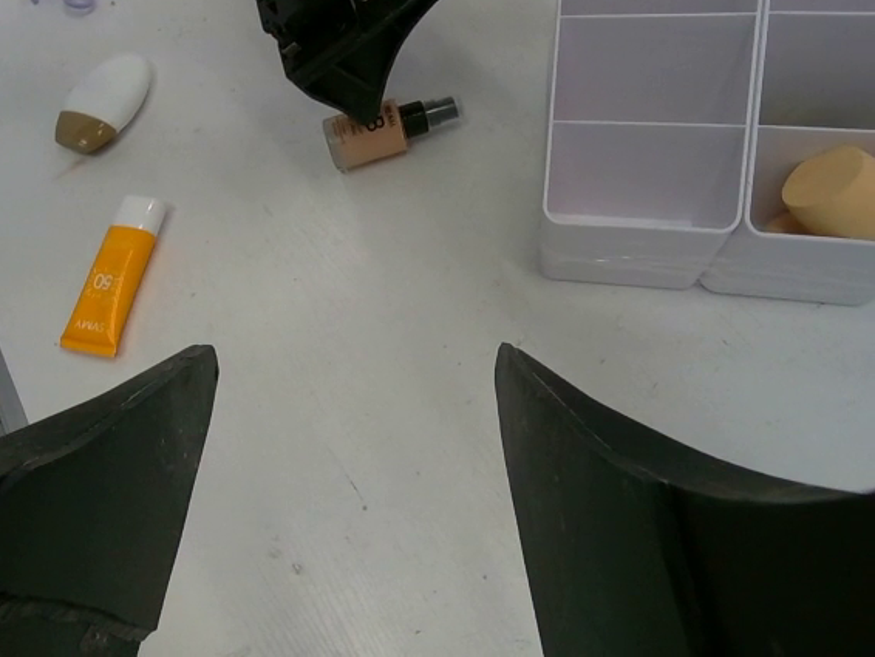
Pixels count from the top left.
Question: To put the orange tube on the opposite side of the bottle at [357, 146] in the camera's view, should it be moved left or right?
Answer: right

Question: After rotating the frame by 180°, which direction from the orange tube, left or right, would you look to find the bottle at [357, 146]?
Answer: left

